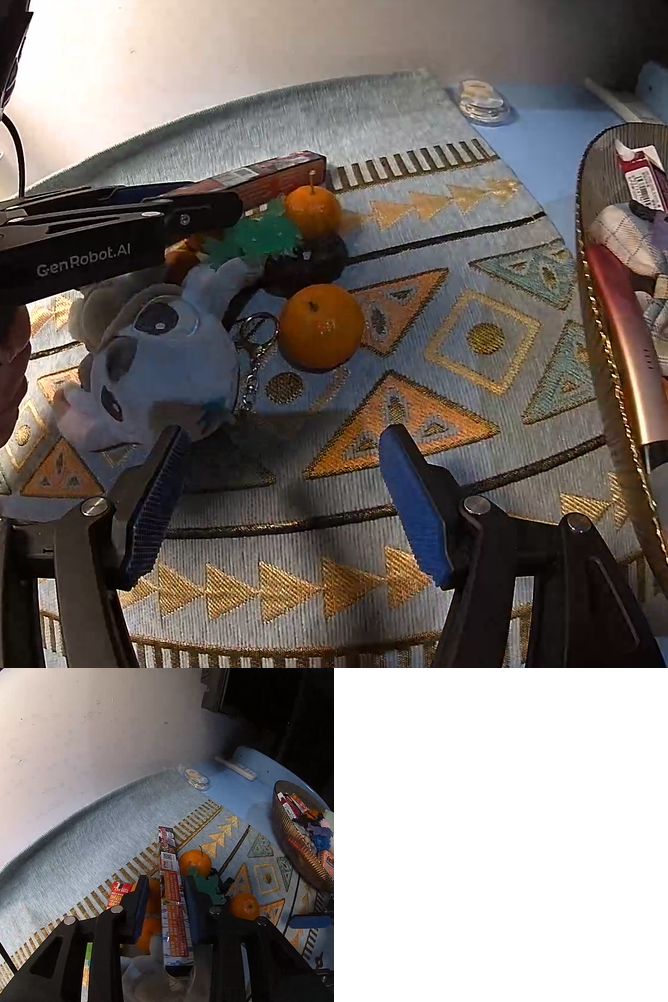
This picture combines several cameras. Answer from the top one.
Measured in 3D, the distance from the box located at (278, 176) to the plush located at (164, 362) is 12.2 cm.
